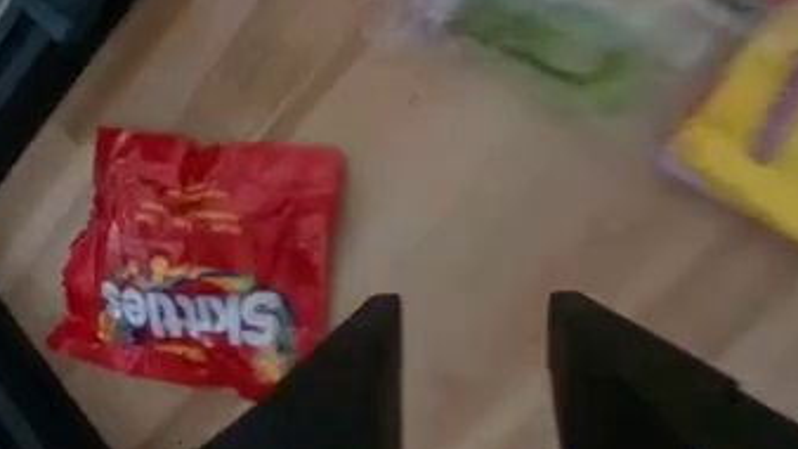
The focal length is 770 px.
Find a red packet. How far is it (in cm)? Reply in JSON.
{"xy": [201, 258], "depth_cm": 20.2}
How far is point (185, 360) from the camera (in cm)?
20.7
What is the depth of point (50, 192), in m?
0.23
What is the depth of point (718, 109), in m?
0.16
